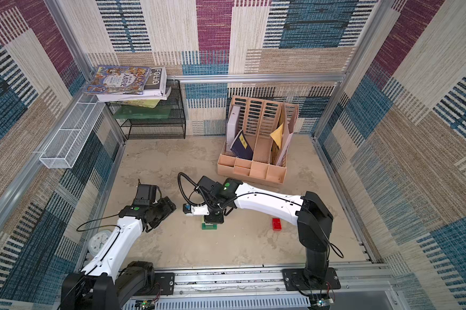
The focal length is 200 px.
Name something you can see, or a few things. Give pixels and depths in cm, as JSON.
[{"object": "pink desk file organizer", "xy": [259, 133], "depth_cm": 118.0}, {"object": "white book in organizer", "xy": [233, 122], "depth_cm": 99.2}, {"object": "yellow envelope", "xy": [277, 135], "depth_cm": 88.0}, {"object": "pale pink folder in organizer", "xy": [281, 161], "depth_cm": 95.2}, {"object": "dark purple book", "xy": [241, 147], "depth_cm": 104.3}, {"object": "black wire shelf rack", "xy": [166, 118], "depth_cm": 95.2}]
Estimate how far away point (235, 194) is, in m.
0.581
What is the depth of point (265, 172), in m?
0.994
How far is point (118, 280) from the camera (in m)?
0.546
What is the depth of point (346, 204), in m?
1.001
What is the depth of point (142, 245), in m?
0.844
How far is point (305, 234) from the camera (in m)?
0.468
